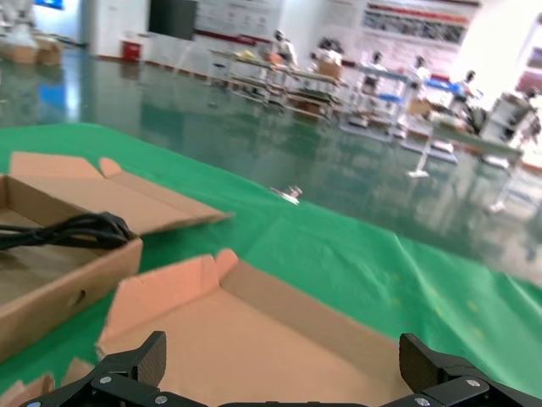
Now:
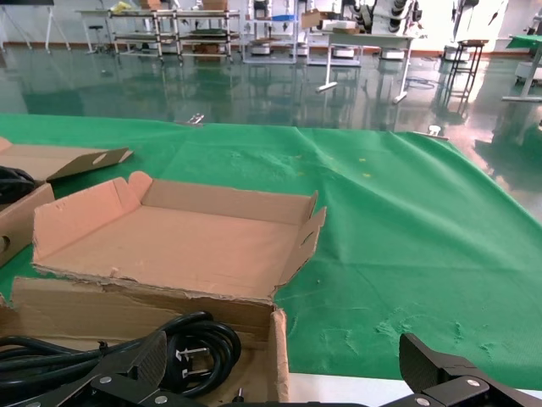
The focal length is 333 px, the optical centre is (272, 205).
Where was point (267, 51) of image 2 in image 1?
[364, 123]
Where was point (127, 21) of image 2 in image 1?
[246, 67]
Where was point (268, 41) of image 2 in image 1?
[368, 114]
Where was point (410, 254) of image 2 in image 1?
out of view
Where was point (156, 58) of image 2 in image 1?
[260, 103]
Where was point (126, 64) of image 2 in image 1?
[233, 101]
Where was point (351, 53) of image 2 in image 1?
[450, 147]
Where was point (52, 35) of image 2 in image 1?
[183, 63]
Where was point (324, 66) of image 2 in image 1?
[419, 153]
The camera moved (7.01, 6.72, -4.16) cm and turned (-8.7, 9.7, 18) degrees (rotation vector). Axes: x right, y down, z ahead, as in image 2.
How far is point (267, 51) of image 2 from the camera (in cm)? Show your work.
Match in image 1: (364, 123)
Lens distortion: small
Without the rotation = (364, 123) rotated by (8.7, -9.7, -18) degrees = (271, 54)
Shift in x = 271 − 267 = 4 px, too small to triangulate
Estimated depth ≈ 504.3 cm
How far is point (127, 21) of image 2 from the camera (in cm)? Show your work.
Match in image 1: (246, 67)
Lens distortion: small
Without the rotation = (246, 67) rotated by (8.7, -9.7, -18) degrees = (129, 23)
Shift in x = 129 − 127 = 2 px, too small to triangulate
Estimated depth ≈ 516.7 cm
